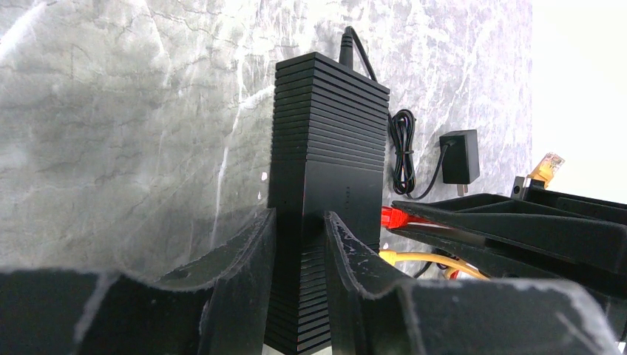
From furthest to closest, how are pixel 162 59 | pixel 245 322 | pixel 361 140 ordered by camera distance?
pixel 361 140 > pixel 162 59 > pixel 245 322

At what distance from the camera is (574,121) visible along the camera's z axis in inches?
25.63

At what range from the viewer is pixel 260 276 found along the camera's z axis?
0.335 ft

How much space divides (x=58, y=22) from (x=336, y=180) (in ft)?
0.39

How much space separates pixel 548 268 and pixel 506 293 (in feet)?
0.57

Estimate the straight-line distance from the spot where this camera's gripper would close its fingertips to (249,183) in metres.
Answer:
0.03

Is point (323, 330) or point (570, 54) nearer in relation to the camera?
point (323, 330)

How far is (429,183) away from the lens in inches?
11.71

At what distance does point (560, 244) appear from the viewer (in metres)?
0.16

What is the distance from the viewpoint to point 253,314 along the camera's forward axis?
9.2 centimetres

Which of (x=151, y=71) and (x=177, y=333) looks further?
(x=151, y=71)

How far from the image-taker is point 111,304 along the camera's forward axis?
0.03m

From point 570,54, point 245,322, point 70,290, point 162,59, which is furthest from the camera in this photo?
point 570,54

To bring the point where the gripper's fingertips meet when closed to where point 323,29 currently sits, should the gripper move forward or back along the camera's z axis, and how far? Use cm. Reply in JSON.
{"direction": "forward", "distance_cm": 3.9}

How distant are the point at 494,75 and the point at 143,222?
488mm

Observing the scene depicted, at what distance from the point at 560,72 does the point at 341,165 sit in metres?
0.74

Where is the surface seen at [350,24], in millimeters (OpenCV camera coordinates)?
(25, -101, 207)

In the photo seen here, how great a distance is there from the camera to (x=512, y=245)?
0.18 metres

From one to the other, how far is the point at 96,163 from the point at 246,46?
0.272 ft

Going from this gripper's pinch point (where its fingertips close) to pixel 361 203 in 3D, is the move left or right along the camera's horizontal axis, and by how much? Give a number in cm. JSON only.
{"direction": "right", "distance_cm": 3.2}

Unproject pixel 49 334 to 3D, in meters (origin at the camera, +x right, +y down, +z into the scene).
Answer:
(-0.025, 0.015, 0.030)

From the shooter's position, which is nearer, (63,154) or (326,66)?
(63,154)

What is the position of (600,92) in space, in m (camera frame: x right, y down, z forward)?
(0.564, -0.170, 0.620)

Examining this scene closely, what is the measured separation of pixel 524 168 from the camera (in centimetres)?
60.9

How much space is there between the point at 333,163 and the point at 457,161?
199mm

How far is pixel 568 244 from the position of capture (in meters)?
0.16

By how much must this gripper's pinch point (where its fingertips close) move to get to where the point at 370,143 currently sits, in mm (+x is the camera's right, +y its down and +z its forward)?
(38, -37, 27)
